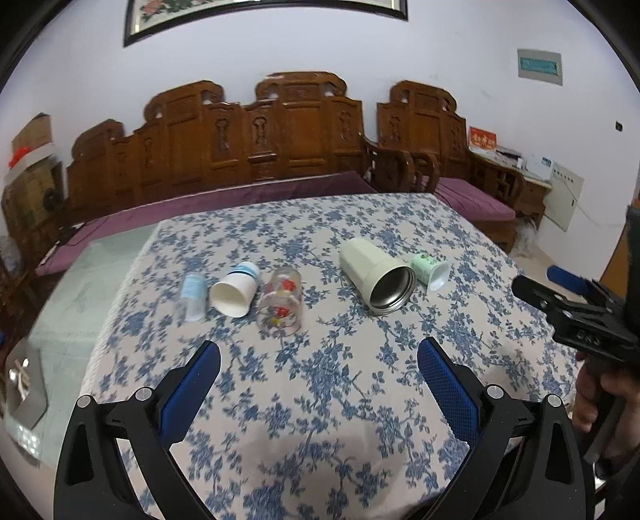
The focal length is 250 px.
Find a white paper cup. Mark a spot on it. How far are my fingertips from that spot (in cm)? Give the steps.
Where the fingertips would meet: at (319, 335), depth ≈ 13.1 cm
White paper cup: at (232, 295), depth ≈ 37.0 cm
Ahead = object depth - fingertip depth = 37.0 - 13.1 = 23.9 cm
Right of the fingertips ≈ -13.8 cm
Down from the fingertips ≈ 0.2 cm
Straight-line distance = √(ahead² + right² + down²) = √(23.9² + (-13.8)² + 0.2²) = 27.6 cm
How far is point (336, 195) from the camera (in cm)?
109.9
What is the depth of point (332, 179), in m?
1.225
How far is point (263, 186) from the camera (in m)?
1.218
